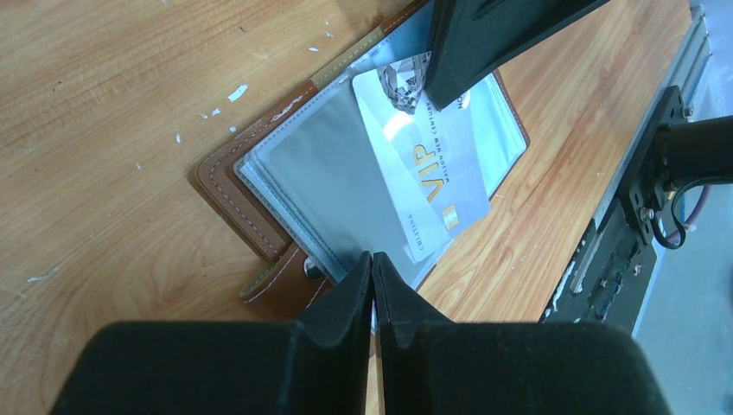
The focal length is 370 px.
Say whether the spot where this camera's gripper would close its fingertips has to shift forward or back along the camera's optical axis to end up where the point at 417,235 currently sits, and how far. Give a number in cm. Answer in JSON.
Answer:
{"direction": "forward", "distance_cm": 2.0}

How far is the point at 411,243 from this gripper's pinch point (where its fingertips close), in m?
0.026

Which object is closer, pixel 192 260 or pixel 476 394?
pixel 476 394

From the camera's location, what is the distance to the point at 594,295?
0.965ft

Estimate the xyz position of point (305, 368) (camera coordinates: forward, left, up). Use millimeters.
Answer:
(36, 7, -15)

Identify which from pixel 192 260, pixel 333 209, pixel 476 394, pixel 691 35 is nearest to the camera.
pixel 476 394

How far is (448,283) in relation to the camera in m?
0.194

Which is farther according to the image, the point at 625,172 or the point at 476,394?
the point at 625,172

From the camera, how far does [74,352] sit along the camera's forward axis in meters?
0.103

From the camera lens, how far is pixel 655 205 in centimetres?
34.5

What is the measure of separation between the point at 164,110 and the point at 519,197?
0.654ft

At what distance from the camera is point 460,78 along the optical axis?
0.155 meters

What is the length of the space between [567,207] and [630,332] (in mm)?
151

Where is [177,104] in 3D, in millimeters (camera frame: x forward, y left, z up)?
(120, 63, 35)

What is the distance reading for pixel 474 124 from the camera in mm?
190

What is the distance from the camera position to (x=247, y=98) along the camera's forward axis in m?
0.134

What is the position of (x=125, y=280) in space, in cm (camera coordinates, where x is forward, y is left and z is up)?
(11.1, 7.4, -2.1)

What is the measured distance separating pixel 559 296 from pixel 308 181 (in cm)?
21.2

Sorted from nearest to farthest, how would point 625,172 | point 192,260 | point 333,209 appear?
point 192,260, point 333,209, point 625,172

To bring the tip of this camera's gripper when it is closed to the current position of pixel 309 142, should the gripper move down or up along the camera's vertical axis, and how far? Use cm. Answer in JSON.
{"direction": "up", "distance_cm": 4.4}

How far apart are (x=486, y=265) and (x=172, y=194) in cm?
16.4

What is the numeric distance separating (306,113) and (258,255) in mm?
55

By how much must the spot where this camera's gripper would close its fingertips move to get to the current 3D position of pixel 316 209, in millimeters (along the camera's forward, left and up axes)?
(-11, 20, 19)

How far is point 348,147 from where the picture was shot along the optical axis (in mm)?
147

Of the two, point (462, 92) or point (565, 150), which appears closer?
point (462, 92)

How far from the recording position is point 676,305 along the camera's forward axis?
409 mm
